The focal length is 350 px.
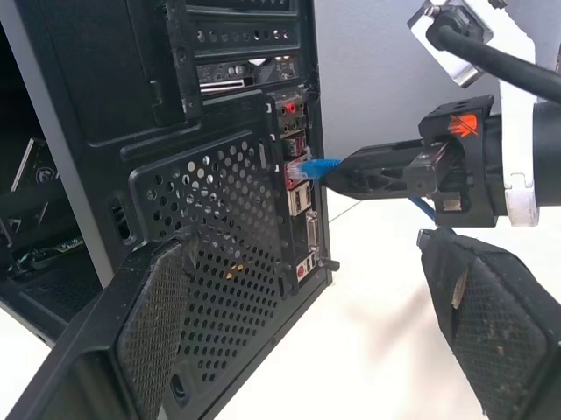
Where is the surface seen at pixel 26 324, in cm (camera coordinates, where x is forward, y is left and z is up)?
(29.9, 22.3, -9.9)

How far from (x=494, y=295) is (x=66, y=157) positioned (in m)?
0.153

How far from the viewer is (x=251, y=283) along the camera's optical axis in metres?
0.235

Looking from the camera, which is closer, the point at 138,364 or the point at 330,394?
the point at 138,364

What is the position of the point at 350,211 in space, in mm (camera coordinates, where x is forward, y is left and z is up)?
(448, -89, 0)

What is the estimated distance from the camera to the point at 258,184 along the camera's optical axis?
22.8 centimetres

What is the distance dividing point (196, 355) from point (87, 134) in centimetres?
13.4

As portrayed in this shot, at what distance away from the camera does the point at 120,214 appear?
0.159 meters

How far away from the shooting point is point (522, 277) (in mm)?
67

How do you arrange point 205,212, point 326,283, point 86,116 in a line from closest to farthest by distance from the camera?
point 86,116, point 205,212, point 326,283

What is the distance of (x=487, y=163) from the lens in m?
0.151

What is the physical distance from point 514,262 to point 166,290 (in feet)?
0.246

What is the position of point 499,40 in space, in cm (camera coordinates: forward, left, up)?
(13.3, -8.5, 6.7)

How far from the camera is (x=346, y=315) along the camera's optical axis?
0.289m

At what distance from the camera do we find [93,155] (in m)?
0.145

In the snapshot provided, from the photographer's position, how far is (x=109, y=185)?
152 millimetres

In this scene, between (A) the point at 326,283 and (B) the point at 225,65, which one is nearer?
(B) the point at 225,65

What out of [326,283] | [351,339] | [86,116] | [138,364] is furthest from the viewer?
[326,283]

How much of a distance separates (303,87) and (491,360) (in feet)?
0.741

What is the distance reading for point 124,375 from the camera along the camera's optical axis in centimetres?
5.9

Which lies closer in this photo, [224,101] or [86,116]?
[86,116]

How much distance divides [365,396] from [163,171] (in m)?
0.184
